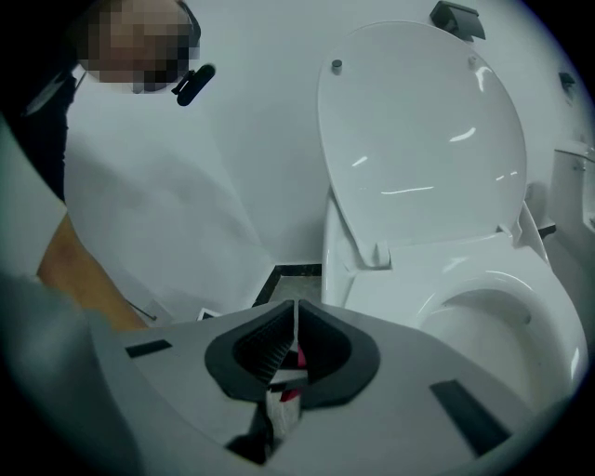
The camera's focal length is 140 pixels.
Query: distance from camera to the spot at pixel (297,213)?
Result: 62.9cm, roughly.
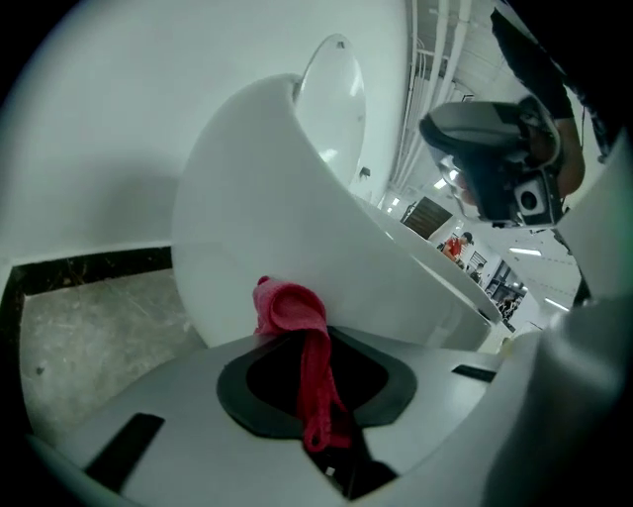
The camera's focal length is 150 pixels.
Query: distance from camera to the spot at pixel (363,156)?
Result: 127.3cm, roughly.
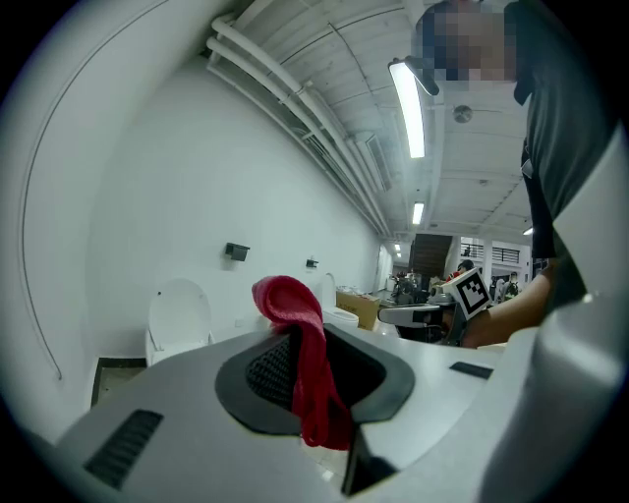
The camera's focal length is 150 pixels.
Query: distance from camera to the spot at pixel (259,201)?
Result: 126.2cm, roughly.
